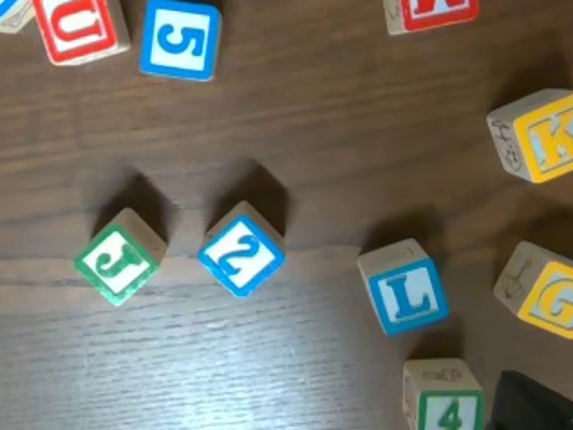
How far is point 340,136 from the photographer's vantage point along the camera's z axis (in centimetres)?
28.3

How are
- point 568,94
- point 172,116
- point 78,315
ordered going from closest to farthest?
point 568,94 → point 172,116 → point 78,315

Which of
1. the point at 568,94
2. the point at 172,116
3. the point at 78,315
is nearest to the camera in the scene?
the point at 568,94

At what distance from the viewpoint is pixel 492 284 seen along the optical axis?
306 mm

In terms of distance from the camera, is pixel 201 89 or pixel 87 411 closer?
pixel 201 89

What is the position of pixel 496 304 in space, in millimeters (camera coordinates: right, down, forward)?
(104, 45, 309)

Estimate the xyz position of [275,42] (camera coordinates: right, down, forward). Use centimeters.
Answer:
(-0.6, -7.9, 27.1)

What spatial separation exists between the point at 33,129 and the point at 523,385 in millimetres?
252

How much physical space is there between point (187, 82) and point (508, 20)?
0.147 meters

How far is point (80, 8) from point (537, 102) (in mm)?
198

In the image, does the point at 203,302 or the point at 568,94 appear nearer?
the point at 568,94

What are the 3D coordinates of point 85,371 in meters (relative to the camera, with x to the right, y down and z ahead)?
(-0.109, 0.085, 0.307)

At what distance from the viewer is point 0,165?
0.277 meters

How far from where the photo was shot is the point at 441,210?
0.295 metres

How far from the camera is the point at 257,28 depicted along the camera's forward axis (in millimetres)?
269

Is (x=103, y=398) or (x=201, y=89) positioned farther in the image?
(x=103, y=398)

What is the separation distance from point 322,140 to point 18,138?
14.8cm

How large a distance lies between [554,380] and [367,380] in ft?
0.315

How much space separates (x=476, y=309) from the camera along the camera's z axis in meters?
0.309

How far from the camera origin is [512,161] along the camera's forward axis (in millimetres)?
276

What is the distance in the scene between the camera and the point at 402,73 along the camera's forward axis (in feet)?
0.912

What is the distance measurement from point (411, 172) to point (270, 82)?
8.0 centimetres

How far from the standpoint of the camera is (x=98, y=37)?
0.778ft
